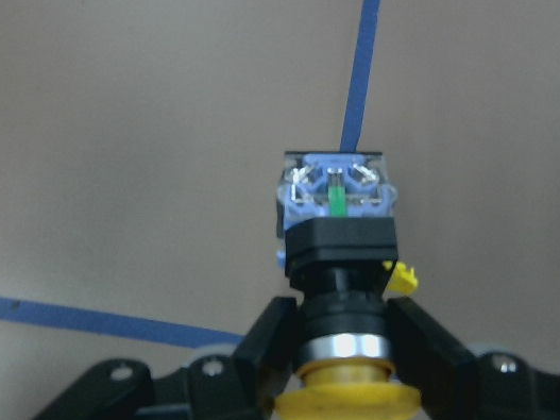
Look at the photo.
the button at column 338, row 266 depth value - 14 cm
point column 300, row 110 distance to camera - 26 cm
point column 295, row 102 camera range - 26 cm
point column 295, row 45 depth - 27 cm
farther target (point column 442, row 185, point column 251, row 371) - point column 442, row 185
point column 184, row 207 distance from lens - 24 cm
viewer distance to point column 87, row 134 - 25 cm
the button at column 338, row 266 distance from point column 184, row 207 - 12 cm
